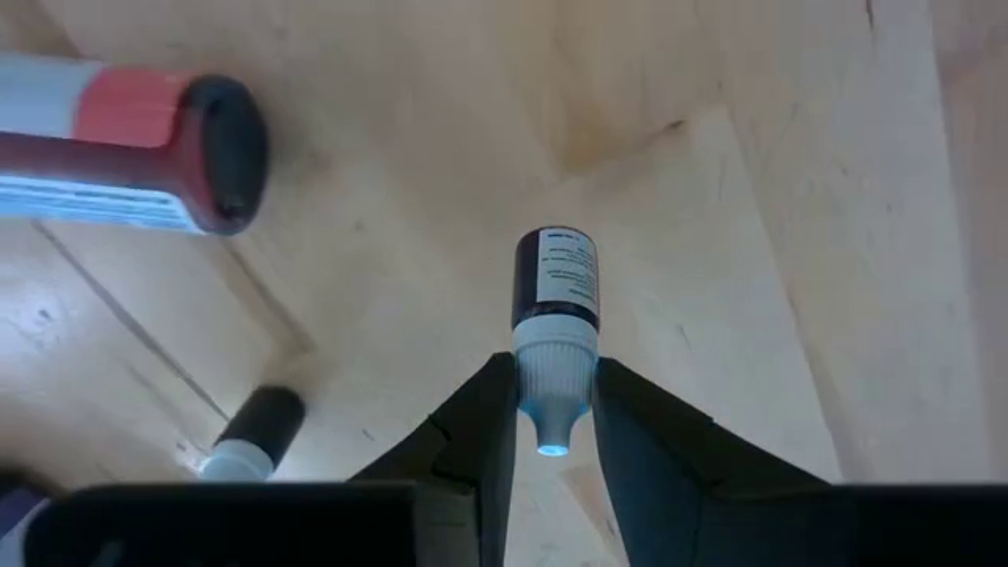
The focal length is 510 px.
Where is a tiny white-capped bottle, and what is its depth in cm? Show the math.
Location: (555, 307)
Opposite edges: (512, 341), (596, 341)
Size in pixels = 596 - 512 = 84 px
Real size: about 1.8 cm
Distance = focal length * real size / size in pixels = 510 * 1.8 / 84 = 10.9 cm
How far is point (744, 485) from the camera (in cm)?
5.7
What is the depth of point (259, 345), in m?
0.176
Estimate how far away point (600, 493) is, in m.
0.203
